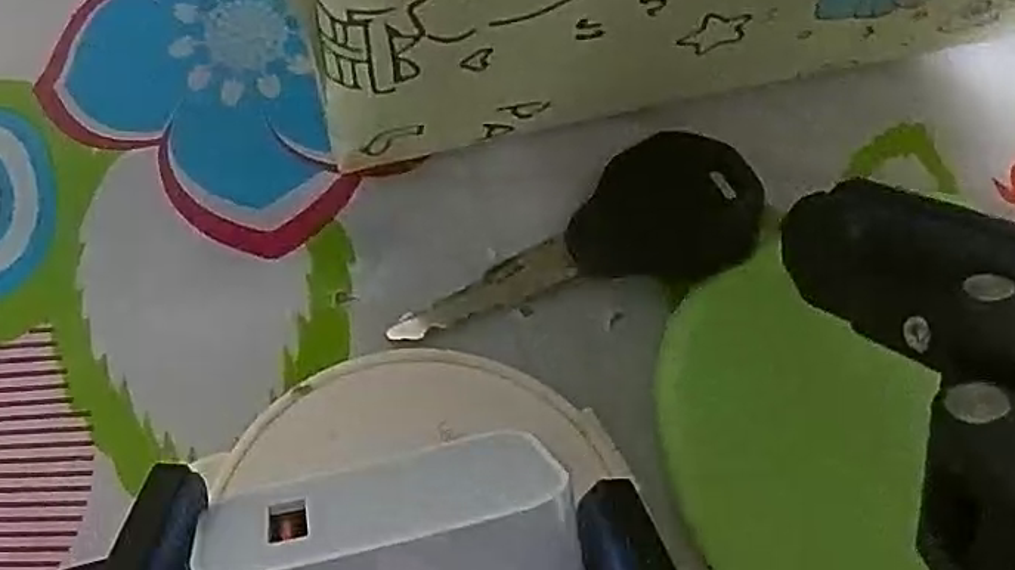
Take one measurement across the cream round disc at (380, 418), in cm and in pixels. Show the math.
Actual size ≈ 5.9 cm
Edge pixels: (259, 417), (598, 421)
Size in pixels = √((598 − 259)² + (421 − 417)²) = 339 px
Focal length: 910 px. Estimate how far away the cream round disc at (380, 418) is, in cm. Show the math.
Distance = focal length × actual size / size in pixels = 910 × 5.9 / 339 = 15.8 cm
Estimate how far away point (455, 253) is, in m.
0.17
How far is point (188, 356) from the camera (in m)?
0.17
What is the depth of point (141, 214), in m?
0.17
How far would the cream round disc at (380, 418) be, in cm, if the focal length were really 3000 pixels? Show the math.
Distance = focal length × actual size / size in pixels = 3000 × 5.9 / 339 = 52.2 cm
